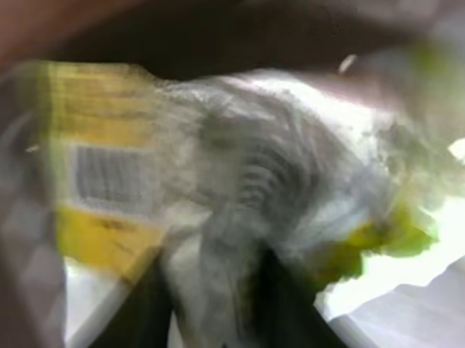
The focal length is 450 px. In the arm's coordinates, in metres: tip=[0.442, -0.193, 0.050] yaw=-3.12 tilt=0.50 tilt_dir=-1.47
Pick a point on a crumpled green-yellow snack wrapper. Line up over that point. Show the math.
Crumpled green-yellow snack wrapper: at (372, 245)
Where the gripper would land: (212, 269)
Gap right in the picture ≈ 0.041 m
Gap up in the picture ≈ -0.001 m
Picture right, in the arm's axes = (cos(yaw), sin(yaw)) = (cos(-3.12), sin(-3.12)) = (-1.000, -0.022)
Picture up, in the arm's axes = (-sin(yaw), cos(yaw)) = (0.022, -1.000)
Move = gap right × picture right + gap up × picture up = 0.041 × (-1.000, -0.022) + (-0.001) × (0.022, -1.000) = (-0.041, 0.000) m
Target = tip + move = (0.442, -0.193) + (-0.041, 0.000) = (0.401, -0.193) m
Distance to move = √((-0.041)² + 0.000²) = 0.041 m
Lined up to begin with (within 0.02 m)? 0.041 ≥ 0.02, so no
